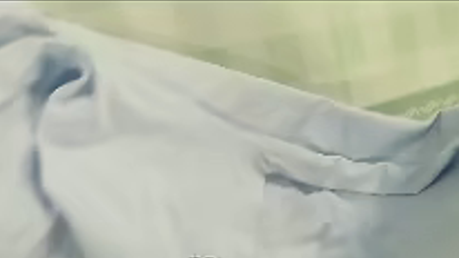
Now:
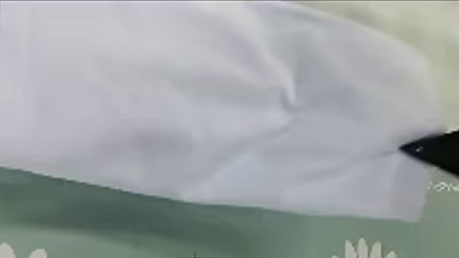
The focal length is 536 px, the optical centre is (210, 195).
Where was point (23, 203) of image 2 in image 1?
out of view
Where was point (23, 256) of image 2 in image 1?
out of view
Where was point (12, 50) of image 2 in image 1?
out of view
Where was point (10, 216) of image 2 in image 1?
out of view
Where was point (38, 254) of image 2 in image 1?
out of view
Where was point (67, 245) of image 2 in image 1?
out of view
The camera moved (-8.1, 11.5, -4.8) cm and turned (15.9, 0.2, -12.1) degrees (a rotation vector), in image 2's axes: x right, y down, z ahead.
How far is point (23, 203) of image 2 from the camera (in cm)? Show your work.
In image 1: out of view, so can't triangulate
Depth ≈ 33.2 cm
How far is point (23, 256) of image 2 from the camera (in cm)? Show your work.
In image 1: out of view, so can't triangulate
Depth ≈ 32.8 cm
